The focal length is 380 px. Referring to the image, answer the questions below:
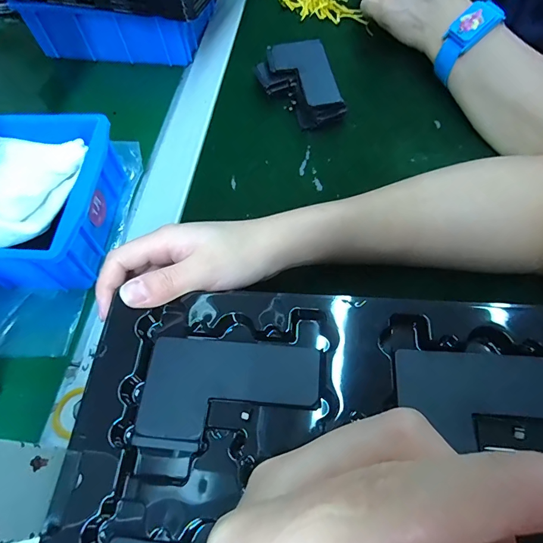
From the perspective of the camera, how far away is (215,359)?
0.717 feet

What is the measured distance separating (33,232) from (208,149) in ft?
0.548

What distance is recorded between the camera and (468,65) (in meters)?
0.341

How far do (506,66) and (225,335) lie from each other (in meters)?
0.329

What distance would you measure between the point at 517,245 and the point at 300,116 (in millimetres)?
233

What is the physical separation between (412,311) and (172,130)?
30.0cm

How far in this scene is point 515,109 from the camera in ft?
1.043

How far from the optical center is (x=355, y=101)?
389mm

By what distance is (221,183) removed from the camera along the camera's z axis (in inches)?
13.89

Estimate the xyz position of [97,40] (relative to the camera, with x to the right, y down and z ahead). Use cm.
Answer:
(-19.4, -25.8, 42.8)

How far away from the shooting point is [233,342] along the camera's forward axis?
0.731ft

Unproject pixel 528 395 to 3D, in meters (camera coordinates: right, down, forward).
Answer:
(0.134, 0.065, 0.200)

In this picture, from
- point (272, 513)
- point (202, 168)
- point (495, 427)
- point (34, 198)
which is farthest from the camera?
point (202, 168)

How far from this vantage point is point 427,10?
1.184ft

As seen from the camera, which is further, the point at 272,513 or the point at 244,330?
the point at 244,330

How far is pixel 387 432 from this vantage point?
0.311 feet

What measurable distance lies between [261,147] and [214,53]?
161mm

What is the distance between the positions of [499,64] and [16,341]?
45.3cm

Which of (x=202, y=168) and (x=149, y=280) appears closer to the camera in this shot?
(x=149, y=280)

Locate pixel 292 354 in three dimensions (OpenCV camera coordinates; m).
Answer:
(0.012, 0.048, 0.220)

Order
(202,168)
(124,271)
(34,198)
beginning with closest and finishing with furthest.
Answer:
1. (124,271)
2. (34,198)
3. (202,168)

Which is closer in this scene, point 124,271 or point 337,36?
point 124,271

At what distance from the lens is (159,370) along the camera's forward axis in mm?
217
